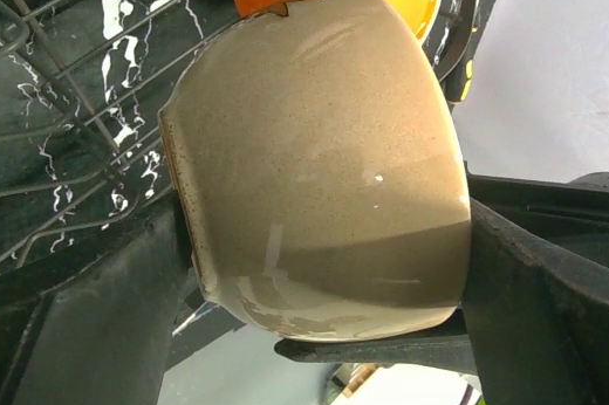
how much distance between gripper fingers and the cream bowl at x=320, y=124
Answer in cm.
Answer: About 4.1 centimetres from the cream bowl at x=320, y=124.
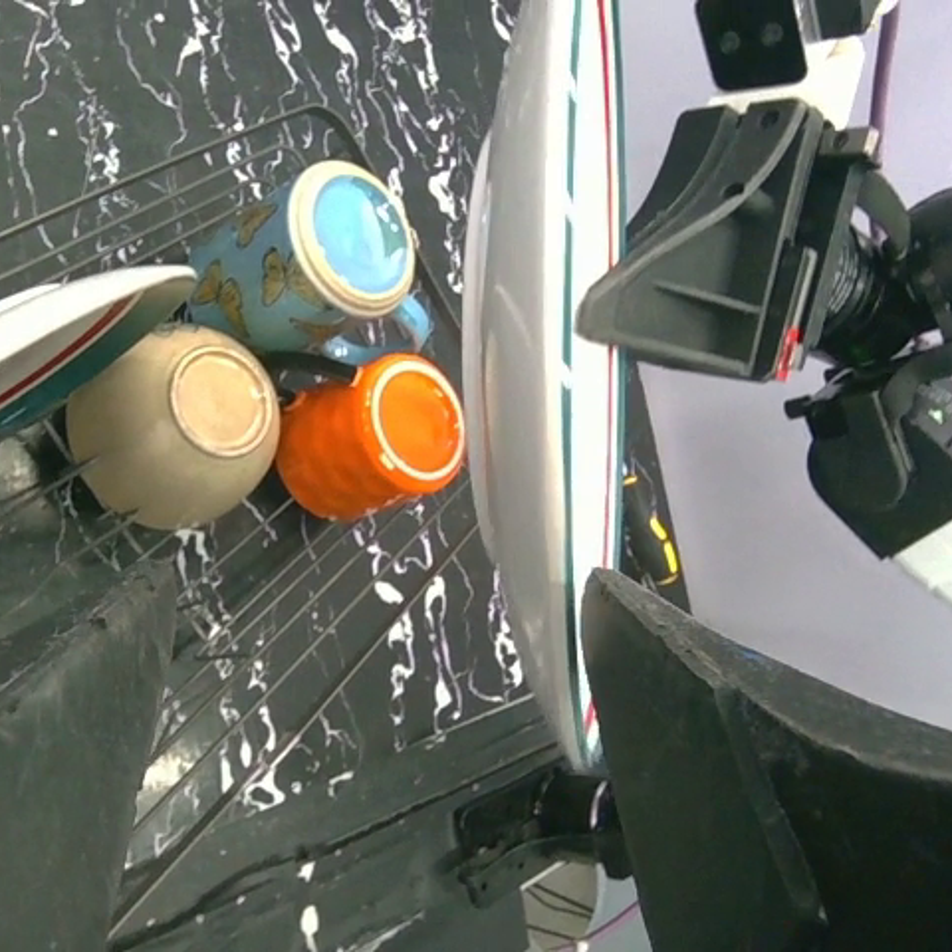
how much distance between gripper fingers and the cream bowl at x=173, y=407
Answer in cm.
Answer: About 29.1 centimetres from the cream bowl at x=173, y=407.
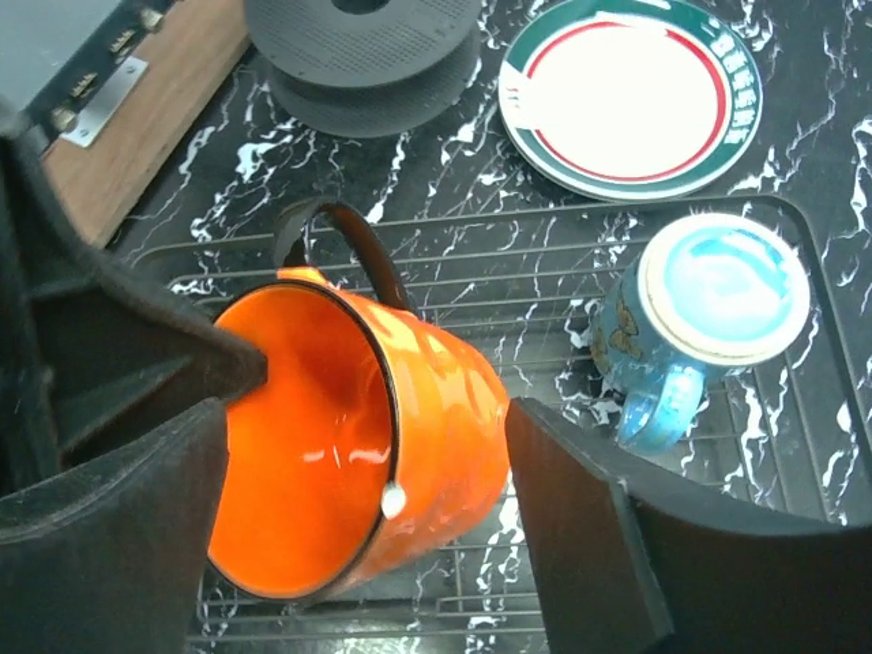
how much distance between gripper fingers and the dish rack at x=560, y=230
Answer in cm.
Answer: About 36.6 centimetres from the dish rack at x=560, y=230.
